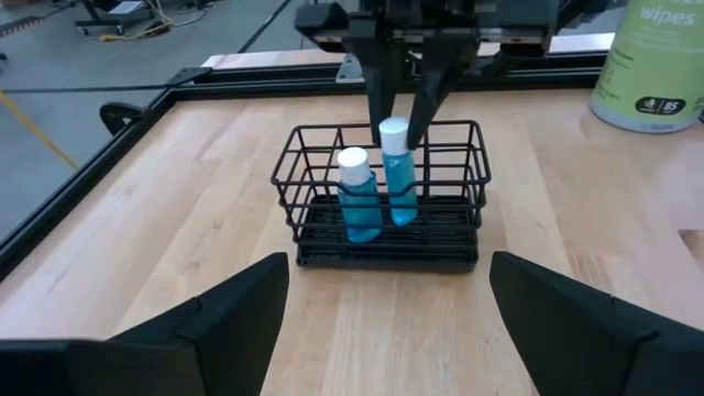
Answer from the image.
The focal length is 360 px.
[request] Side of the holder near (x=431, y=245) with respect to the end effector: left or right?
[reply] Right.
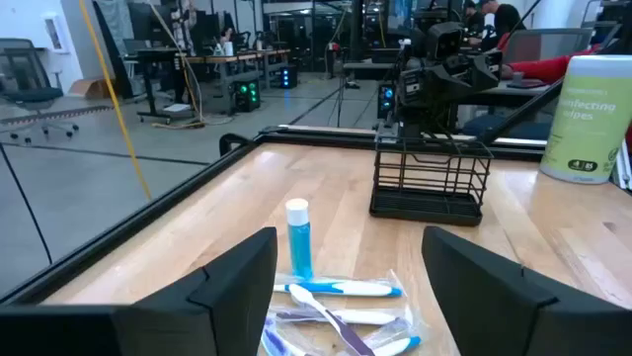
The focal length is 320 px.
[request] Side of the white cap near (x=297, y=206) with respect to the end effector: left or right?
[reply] Left.
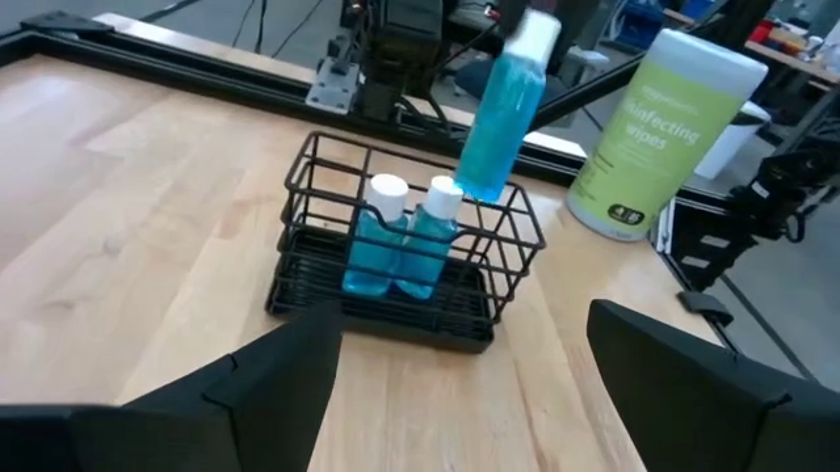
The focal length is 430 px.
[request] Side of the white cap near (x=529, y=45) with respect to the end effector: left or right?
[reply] Right.
